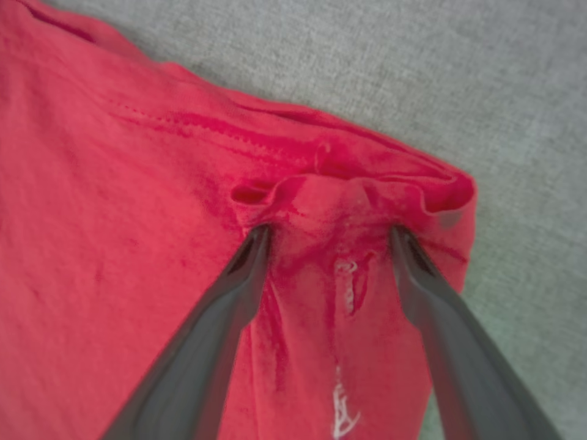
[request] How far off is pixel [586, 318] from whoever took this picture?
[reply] Depth: 8.8 cm.
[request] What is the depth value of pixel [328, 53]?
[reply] Roughly 9.2 cm.
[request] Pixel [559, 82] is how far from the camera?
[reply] The depth is 7.8 cm.
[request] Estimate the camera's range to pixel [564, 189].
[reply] Depth: 8.4 cm.
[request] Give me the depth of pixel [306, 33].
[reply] Pixel [306, 33] sits about 9.3 cm away.
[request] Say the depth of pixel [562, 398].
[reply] Around 9.5 cm.
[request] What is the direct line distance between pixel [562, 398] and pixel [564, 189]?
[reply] I get 7.7 cm.
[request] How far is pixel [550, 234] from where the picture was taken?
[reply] Pixel [550, 234] sits about 8.7 cm away.
